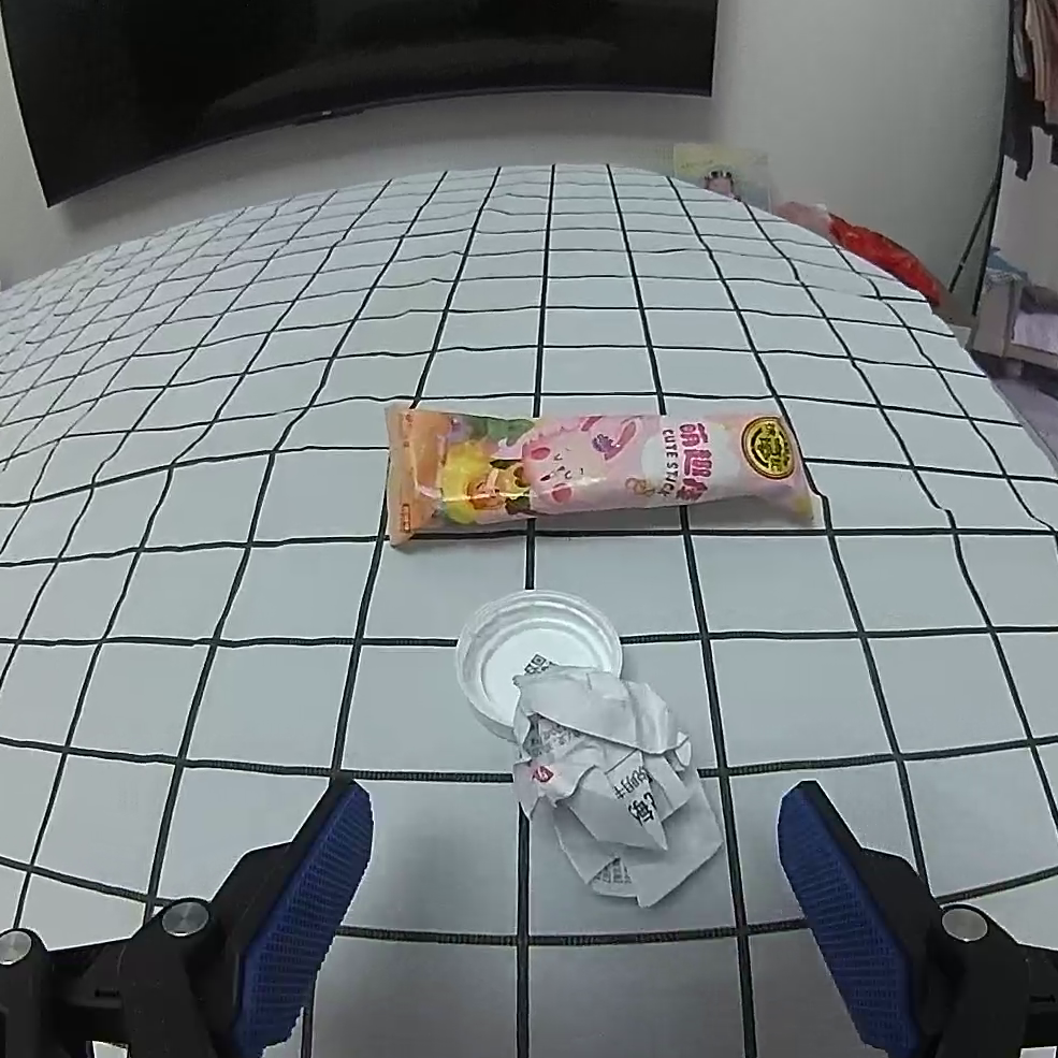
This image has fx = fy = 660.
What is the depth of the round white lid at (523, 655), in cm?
16.9
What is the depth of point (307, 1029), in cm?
11.1
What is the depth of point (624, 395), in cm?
23.9
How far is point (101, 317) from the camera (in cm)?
33.3
